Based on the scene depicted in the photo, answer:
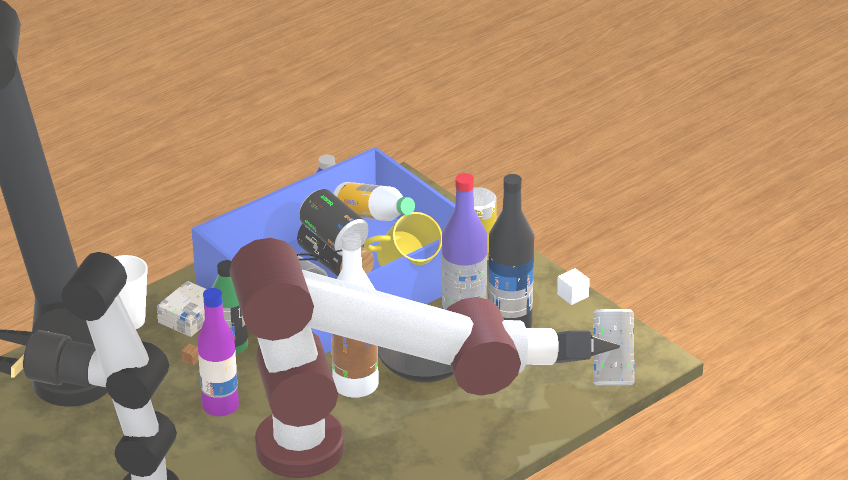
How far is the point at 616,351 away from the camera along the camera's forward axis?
3.91 m

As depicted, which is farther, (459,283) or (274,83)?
(274,83)

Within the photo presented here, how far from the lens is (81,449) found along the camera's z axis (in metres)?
3.91

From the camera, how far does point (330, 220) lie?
13.697 feet

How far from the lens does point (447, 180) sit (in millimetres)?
5819

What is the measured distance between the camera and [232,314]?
13.308 ft

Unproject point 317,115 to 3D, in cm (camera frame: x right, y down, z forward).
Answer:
(-26.5, -31.0, 605.0)

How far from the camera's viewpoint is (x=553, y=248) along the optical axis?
220.34 inches

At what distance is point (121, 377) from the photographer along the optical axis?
363.8cm

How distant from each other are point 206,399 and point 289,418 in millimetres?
231

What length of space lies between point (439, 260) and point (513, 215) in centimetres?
21.7

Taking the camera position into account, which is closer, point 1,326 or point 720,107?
point 1,326

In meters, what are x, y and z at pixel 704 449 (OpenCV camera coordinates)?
(0.581, 0.434, 5.032)

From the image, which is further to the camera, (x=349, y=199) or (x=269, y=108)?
(x=269, y=108)

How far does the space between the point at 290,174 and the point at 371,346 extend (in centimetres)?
192.2

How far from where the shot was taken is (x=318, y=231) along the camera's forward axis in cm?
419.5

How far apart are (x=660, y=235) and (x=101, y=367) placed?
223.5 cm
